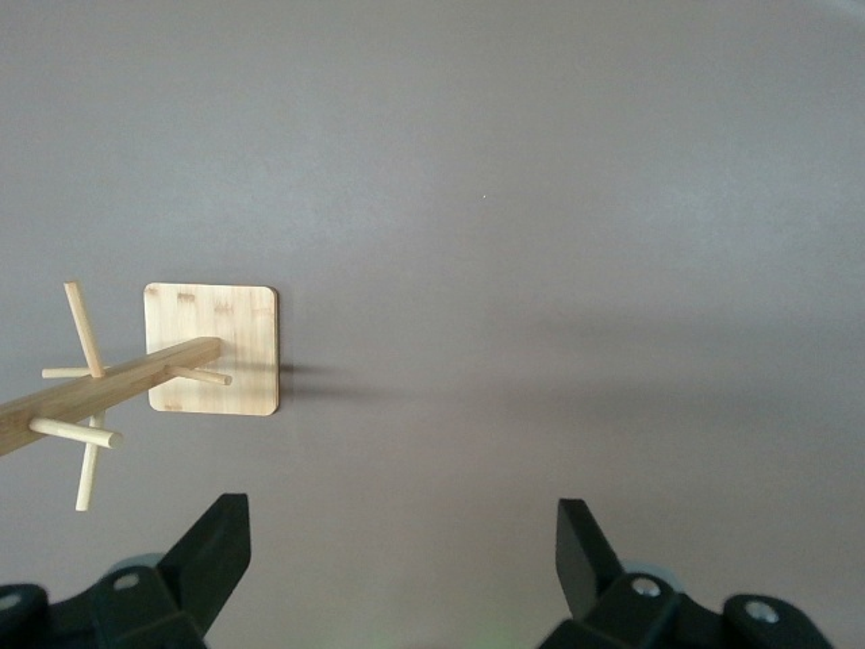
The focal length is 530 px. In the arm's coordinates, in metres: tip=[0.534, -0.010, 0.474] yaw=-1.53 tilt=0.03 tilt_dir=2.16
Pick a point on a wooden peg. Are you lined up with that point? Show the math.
Wooden peg: at (41, 425)
Going straight down, the gripper lands at: (438, 341)
Gap right in the picture ≈ -0.253 m
Gap up in the picture ≈ -0.013 m
Picture right, in the arm's axes = (cos(yaw), sin(yaw)) = (cos(-1.53), sin(-1.53)) = (0.041, -0.999)
Picture up, in the arm's axes = (-sin(yaw), cos(yaw)) = (0.999, 0.041)
Move = gap right × picture right + gap up × picture up = -0.253 × (0.041, -0.999) + (-0.013) × (0.999, 0.041) = (-0.023, 0.252) m
Goal = tip + move = (0.534, -0.010) + (-0.023, 0.252) = (0.511, 0.242) m
Length of the move = √((-0.023)² + 0.252²) = 0.253 m
Lined up (within 0.02 m)? 0.253 ≥ 0.02, so no
